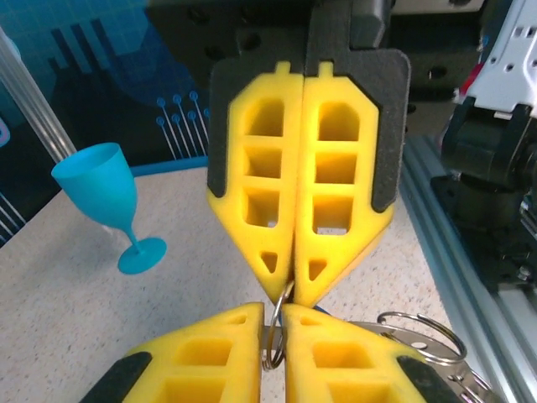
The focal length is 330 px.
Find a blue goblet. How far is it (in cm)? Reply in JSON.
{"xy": [96, 178], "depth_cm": 36.8}
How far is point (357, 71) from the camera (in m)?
0.080
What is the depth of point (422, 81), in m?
0.113
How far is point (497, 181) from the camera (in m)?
0.313
